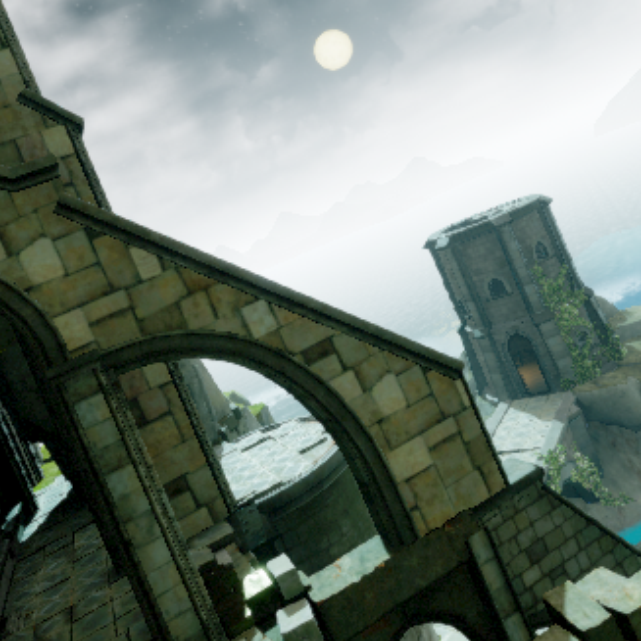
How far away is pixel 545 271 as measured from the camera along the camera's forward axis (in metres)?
35.4

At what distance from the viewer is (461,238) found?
3531 centimetres

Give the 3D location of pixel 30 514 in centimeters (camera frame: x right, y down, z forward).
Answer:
(-950, 621, 2031)

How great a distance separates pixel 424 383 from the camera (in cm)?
1110

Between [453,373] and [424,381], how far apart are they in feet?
1.88

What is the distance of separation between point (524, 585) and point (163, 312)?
7.78 meters

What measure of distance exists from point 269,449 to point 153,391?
522 cm

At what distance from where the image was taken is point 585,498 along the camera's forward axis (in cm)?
3245

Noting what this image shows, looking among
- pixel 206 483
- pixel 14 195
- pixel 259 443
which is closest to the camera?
pixel 14 195

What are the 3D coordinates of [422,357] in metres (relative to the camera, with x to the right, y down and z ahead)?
(1.67, 0.56, 11.04)

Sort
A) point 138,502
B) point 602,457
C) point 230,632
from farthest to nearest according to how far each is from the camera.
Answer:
point 602,457 → point 230,632 → point 138,502

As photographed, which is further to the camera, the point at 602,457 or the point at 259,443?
the point at 602,457

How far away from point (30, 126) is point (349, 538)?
39.0ft

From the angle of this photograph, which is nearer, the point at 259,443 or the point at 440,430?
the point at 440,430

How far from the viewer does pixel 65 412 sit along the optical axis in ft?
29.5

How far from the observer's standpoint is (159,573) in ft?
30.6

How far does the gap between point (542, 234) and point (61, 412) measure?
31.5 metres

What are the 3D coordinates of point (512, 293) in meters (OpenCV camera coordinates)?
(10.19, -1.71, 35.20)

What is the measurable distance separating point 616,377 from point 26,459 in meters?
28.2

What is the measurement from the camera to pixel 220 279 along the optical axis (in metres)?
9.75

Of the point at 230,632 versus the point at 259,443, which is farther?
the point at 259,443

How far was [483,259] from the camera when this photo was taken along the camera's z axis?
116 ft

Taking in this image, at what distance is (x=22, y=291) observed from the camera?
340 inches
